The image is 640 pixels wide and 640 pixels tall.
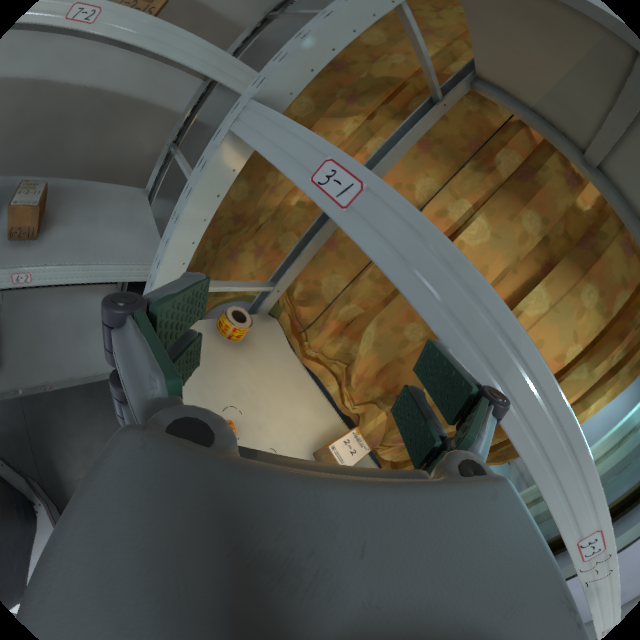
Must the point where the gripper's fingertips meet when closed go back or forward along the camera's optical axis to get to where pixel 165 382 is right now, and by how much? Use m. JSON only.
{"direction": "back", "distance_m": 0.083}

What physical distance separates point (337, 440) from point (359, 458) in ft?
0.25

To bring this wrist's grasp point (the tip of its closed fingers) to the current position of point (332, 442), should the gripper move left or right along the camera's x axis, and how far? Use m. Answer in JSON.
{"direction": "right", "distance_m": 0.033}

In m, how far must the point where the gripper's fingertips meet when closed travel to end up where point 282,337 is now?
0.65

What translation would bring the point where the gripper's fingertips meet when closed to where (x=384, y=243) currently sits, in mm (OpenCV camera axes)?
(53, -75, 55)

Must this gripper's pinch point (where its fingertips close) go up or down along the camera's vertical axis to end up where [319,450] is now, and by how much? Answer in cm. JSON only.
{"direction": "down", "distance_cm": 28.4}

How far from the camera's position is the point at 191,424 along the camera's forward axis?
0.04 metres

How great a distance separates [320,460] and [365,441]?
14.4 cm

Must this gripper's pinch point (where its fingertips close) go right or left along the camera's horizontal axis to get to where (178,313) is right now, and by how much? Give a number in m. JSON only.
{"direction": "left", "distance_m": 0.048}

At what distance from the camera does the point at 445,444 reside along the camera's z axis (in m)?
0.09

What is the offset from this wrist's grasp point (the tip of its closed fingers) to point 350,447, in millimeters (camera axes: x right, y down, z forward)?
(79, 293, 441)

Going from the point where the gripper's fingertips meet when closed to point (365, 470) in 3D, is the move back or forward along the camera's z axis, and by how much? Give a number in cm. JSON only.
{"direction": "back", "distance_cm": 8.5}

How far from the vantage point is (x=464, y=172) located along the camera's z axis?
51.1 centimetres

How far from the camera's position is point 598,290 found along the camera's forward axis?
0.34m

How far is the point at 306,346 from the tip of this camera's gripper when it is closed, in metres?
0.67

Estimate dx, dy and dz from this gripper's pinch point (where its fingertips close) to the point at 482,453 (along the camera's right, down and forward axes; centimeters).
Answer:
(5.1, 2.1, -7.2)

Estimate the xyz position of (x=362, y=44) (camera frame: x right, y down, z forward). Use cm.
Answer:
(15.7, -101.7, 54.3)

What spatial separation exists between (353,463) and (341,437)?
0.235ft

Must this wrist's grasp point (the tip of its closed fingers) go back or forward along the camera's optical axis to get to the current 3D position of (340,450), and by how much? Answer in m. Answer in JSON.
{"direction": "forward", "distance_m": 0.415}

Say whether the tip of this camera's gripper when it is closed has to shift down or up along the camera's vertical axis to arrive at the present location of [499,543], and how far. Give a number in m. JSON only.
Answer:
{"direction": "down", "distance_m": 0.020}
